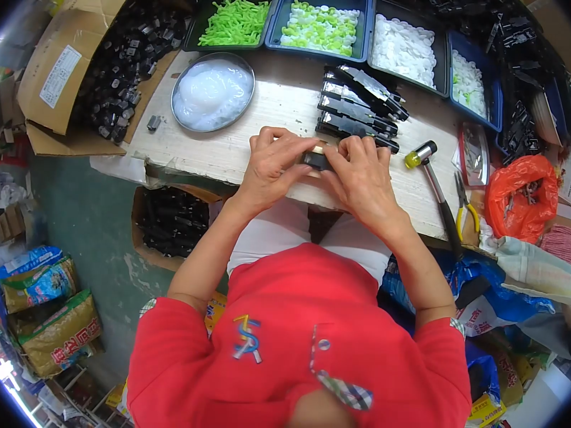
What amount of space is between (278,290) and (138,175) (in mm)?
317

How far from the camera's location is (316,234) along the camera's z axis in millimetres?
533

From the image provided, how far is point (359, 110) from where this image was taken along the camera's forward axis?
0.27m

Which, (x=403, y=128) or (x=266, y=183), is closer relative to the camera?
(x=266, y=183)

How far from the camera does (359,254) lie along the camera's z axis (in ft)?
1.52

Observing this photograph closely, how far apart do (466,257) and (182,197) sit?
32.67 inches

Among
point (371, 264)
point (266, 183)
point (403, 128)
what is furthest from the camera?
point (371, 264)

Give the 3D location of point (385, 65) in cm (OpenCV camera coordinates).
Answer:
(15.8, -23.5, 26.4)

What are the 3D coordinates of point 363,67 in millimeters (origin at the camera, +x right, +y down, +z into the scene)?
(108, -203, 241)

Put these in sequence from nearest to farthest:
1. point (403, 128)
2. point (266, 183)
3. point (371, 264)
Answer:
point (266, 183) → point (403, 128) → point (371, 264)

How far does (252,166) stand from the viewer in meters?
0.26

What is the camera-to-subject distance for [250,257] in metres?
0.45

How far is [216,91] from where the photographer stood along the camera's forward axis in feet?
0.93

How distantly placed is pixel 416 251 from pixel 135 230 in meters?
0.83

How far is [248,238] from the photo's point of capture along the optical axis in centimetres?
45.8

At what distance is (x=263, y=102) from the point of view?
31.4 cm

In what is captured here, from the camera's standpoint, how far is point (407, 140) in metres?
0.31

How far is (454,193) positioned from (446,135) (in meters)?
0.11

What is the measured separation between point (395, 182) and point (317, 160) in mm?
140

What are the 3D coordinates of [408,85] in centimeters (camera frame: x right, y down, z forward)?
(20.9, -21.6, 28.2)

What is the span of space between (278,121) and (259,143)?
0.07 meters

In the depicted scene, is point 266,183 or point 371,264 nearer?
point 266,183
